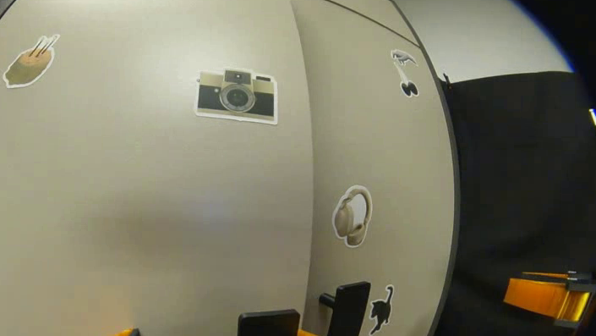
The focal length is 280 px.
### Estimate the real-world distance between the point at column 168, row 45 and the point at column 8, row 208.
5.9 in.

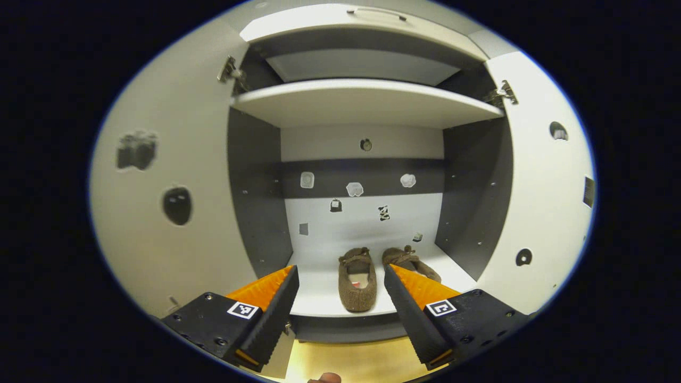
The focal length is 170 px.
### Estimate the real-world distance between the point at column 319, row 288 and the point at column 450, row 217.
16.6 in.

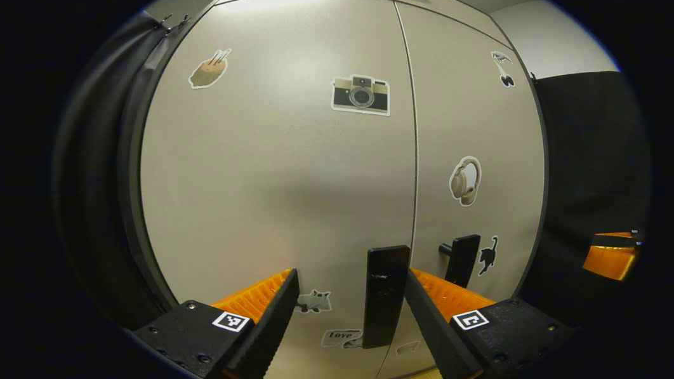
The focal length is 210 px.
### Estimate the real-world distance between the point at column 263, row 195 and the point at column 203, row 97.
4.2 in.

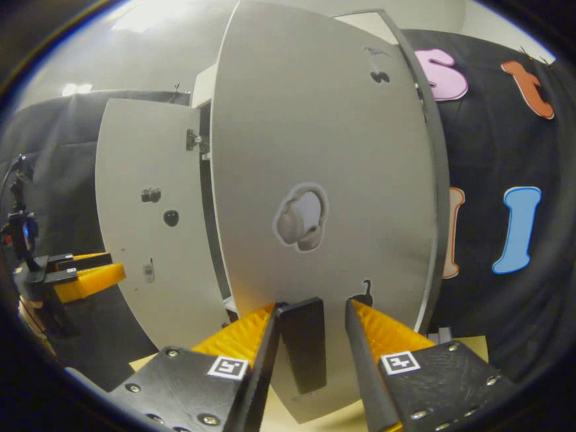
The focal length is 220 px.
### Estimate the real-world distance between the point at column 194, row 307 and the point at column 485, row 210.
30.8 in.

